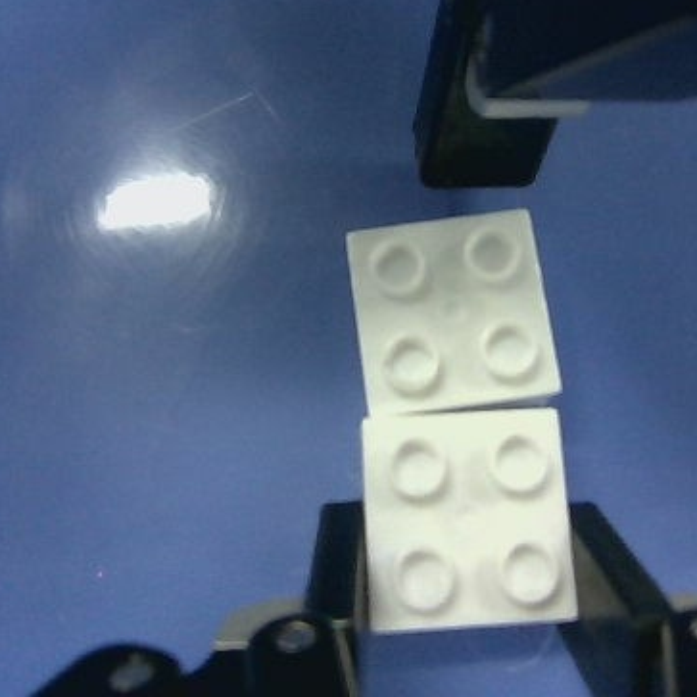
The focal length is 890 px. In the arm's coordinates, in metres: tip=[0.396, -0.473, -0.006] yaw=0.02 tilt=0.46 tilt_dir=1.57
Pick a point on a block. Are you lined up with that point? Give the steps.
Block: pixel (467, 538)
Where the gripper would land: (463, 557)
Gap right in the picture ≈ -0.001 m
Gap up in the picture ≈ 0.003 m
Picture right, in the arm's axes = (cos(yaw), sin(yaw)) = (cos(0.02), sin(0.02)) = (1.000, 0.020)
Picture up, in the arm's axes = (-sin(yaw), cos(yaw)) = (-0.020, 1.000)
Move = gap right · picture right + gap up · picture up = -0.001 · (1.000, 0.020) + 0.003 · (-0.020, 1.000) = (-0.001, 0.003) m
Target = tip + move = (0.396, -0.473) + (-0.001, 0.003) = (0.395, -0.470) m
Distance to move = √((-0.001)² + 0.003²) = 0.003 m
Lined up (within 0.02 m)? 0.003 < 0.02, so yes
